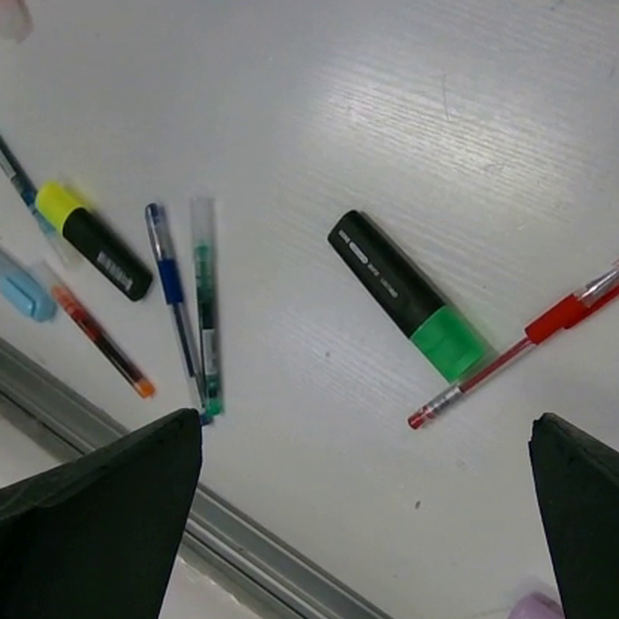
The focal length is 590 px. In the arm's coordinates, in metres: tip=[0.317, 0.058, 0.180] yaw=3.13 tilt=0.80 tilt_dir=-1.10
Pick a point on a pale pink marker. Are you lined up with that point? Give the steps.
Pale pink marker: pixel (9, 17)
Spot straight below the gripper: (518, 333)
Error right in the picture ≈ -0.366 m
Error up in the picture ≈ 0.200 m
Picture right, in the arm's axes = (cos(yaw), sin(yaw)) = (cos(3.13), sin(3.13)) = (-1.000, 0.012)
Picture up, in the arm's axes = (-sin(yaw), cos(yaw)) = (-0.012, -1.000)
Move = error right × picture right + error up × picture up = -0.366 × (-1.000, 0.012) + 0.200 × (-0.012, -1.000) = (0.364, -0.204) m
Goal = tip + move = (0.317, 0.058) + (0.364, -0.204) = (0.681, -0.146) m
Length of the move = √(0.364² + (-0.204)²) = 0.417 m
Lined up (within 0.02 m)? 0.417 ≥ 0.02, so no
